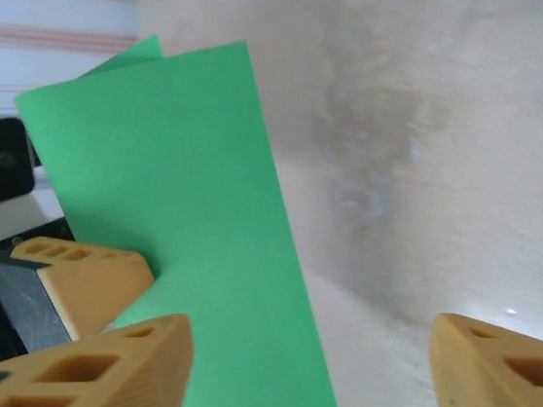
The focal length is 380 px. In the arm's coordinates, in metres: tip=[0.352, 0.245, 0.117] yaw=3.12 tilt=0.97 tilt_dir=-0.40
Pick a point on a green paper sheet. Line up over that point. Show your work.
Green paper sheet: at (152, 145)
Going straight down, the gripper lands at: (524, 250)
Gap right in the image: about -0.091 m
Gap up in the image: about 0.042 m
Image right, in the arm's axes = (cos(yaw), sin(yaw)) = (cos(3.12), sin(3.12)) = (-1.000, 0.022)
Image up, in the arm's axes = (-sin(yaw), cos(yaw)) = (-0.022, -1.000)
Move = gap right * image right + gap up * image up = -0.091 * (-1.000, 0.022) + 0.042 * (-0.022, -1.000) = (0.090, -0.044) m
Goal = tip + move = (0.352, 0.245) + (0.090, -0.044) = (0.442, 0.201) m
Length of the move = sqrt(0.090^2 + (-0.044)^2) = 0.100 m
Lined up already (within 0.02 m)? 0.100 >= 0.02, so no
